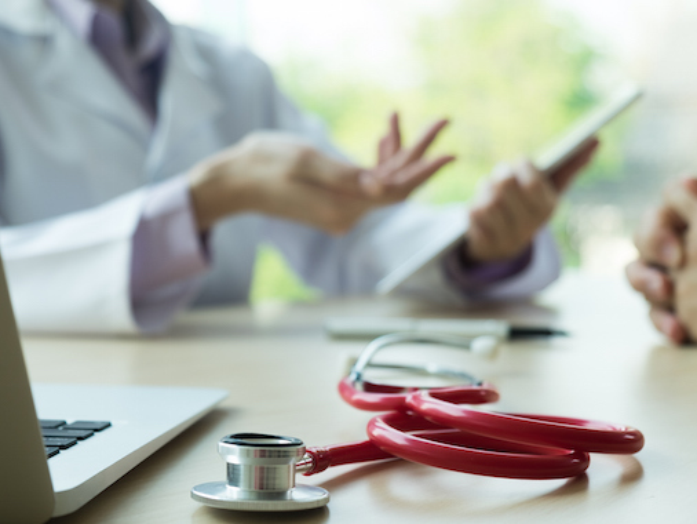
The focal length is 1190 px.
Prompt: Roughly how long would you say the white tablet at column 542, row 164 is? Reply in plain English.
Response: around 24.8 centimetres

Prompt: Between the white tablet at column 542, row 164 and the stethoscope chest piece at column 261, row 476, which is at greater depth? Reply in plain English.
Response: Looks like the white tablet.

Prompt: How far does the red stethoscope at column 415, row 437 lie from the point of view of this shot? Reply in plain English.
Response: The depth is 41.2 centimetres.

